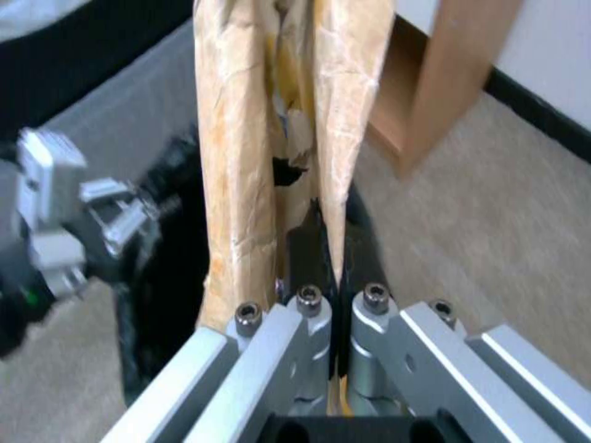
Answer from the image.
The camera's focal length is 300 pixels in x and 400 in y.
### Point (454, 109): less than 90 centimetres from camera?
Yes

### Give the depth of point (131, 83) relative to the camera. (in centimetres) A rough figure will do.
Around 63 centimetres

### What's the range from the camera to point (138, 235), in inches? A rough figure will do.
Around 11 inches

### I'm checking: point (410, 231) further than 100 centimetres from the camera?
No

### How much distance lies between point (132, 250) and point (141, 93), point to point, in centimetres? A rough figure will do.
Around 47 centimetres

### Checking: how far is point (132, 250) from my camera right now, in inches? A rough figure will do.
Around 11 inches

